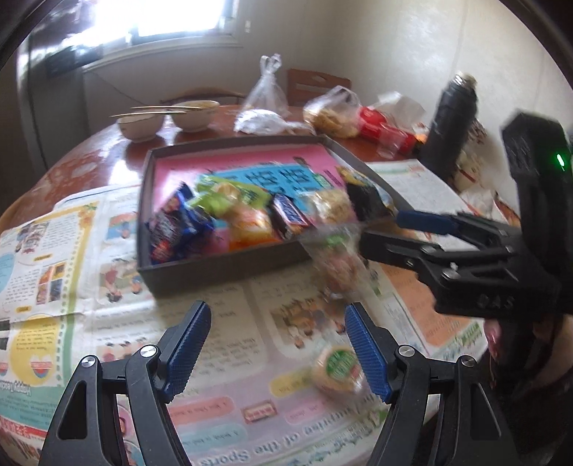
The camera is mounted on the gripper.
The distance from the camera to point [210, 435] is 9.7 cm.
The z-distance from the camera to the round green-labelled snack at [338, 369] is 12.7 cm.
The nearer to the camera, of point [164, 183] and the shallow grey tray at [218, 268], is the shallow grey tray at [218, 268].
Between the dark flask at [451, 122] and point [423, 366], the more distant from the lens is the dark flask at [451, 122].
